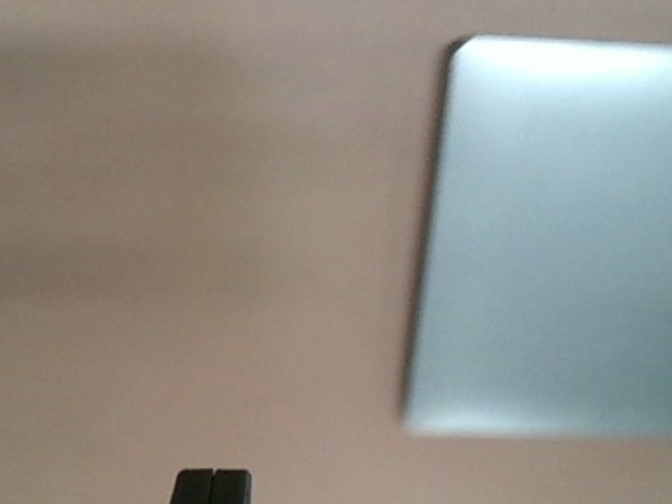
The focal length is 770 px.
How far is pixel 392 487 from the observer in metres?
0.46

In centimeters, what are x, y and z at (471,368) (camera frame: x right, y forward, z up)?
(7.2, 42.6, -6.3)

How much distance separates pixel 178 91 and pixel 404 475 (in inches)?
9.99

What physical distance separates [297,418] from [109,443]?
0.11 meters

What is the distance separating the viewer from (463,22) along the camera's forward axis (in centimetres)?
35.8

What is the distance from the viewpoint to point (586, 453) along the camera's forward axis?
46.3 centimetres

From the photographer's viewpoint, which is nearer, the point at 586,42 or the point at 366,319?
the point at 586,42

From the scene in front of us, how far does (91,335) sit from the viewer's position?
15.53 inches

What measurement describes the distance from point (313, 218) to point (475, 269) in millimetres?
89

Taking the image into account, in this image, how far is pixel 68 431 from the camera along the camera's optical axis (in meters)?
0.41

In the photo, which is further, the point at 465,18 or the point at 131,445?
the point at 131,445

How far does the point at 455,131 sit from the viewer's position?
0.38 m

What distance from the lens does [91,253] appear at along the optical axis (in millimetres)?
378

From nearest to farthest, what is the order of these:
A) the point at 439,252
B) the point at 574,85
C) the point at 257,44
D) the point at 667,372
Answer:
the point at 257,44 < the point at 574,85 < the point at 439,252 < the point at 667,372

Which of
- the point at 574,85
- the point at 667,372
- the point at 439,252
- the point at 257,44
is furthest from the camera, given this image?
the point at 667,372

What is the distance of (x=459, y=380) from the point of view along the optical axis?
428 mm

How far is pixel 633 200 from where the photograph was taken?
0.40 m

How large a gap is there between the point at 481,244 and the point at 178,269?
15.5 cm

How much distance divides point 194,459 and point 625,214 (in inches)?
10.47

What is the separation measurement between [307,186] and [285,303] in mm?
64

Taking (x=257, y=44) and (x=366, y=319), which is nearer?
(x=257, y=44)

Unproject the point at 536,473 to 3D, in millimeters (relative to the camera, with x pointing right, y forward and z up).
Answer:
(116, 464, -129)

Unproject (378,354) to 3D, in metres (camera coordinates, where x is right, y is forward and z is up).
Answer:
(0.022, 0.420, -0.055)
